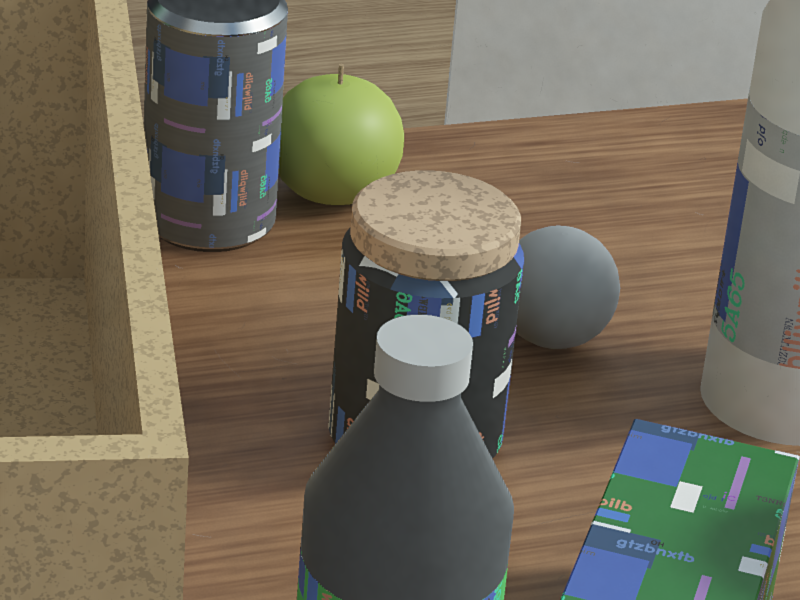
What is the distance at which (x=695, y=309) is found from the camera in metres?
1.213

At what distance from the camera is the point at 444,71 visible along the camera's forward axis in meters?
3.541

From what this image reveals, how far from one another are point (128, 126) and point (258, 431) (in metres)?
0.185

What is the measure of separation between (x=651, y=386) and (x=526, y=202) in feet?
0.569

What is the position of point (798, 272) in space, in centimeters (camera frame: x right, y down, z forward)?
(17.0, -1.2, 107.5)

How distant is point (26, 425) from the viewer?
1081mm

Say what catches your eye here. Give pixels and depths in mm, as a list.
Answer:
- bottle (409, 484): 787 mm
- jar (432, 271): 1015 mm

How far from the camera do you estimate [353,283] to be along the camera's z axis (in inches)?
40.77

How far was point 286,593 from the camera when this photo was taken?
1.001 m

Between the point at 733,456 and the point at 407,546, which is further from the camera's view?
the point at 733,456

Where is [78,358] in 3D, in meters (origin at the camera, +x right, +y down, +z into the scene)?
(-0.144, 0.026, 1.129)

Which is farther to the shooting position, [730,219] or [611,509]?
[730,219]

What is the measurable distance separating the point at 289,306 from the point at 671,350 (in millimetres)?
180

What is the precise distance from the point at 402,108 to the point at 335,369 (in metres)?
2.381

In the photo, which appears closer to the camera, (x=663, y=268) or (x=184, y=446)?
(x=184, y=446)

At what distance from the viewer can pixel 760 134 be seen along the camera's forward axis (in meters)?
1.063

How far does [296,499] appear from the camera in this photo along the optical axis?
1.056 metres

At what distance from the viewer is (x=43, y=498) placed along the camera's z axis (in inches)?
30.71
